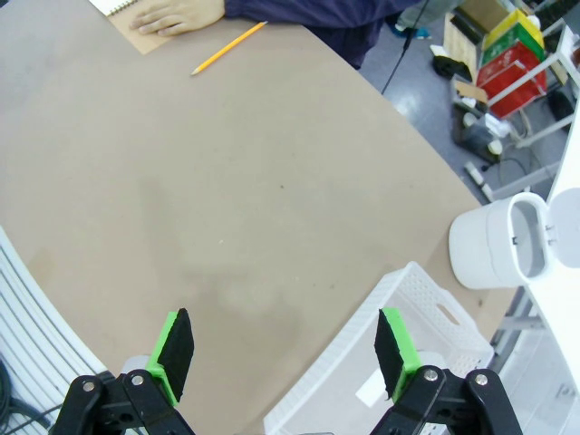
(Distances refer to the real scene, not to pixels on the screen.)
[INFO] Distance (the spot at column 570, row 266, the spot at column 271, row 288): 451 mm
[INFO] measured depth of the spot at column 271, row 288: 420 mm
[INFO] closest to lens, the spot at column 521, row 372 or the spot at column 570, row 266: the spot at column 570, row 266
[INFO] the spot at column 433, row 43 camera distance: 1794 mm
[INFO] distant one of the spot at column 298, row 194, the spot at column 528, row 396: the spot at column 528, row 396
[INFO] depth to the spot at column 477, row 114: 1623 mm
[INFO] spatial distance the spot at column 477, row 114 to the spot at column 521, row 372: 1445 mm
